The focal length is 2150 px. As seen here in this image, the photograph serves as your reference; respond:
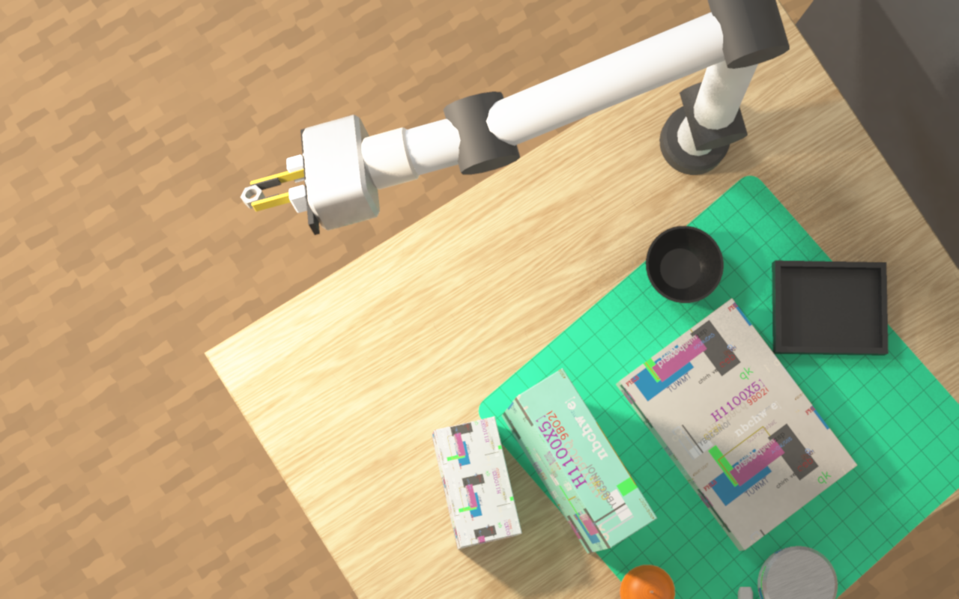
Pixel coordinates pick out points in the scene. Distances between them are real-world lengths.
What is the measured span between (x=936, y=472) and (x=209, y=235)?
1216 millimetres

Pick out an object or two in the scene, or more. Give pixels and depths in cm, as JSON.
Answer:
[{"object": "book", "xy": [736, 425], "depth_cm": 241.1}, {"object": "tray", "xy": [829, 308], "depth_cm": 247.0}]

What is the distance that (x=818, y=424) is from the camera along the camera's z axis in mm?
2417

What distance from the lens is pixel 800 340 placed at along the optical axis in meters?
2.46

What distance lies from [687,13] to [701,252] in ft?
2.97

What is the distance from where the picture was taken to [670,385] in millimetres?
2413

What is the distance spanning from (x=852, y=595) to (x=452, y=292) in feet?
3.37

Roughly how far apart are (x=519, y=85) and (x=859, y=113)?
0.58 metres

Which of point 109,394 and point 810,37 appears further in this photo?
point 109,394

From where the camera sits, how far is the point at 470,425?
92.74 inches

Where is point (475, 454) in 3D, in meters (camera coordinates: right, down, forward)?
(-0.005, 0.170, 2.351)

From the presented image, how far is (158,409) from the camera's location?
314.8 centimetres

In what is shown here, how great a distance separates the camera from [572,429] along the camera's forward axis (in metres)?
2.21

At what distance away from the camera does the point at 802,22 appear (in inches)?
113.71

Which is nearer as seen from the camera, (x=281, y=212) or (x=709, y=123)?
(x=709, y=123)

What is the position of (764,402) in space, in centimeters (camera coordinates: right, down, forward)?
(32.1, 11.6, 241.7)

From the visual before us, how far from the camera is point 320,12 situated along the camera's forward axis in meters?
3.25

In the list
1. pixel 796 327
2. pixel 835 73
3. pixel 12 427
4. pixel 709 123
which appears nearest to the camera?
pixel 709 123
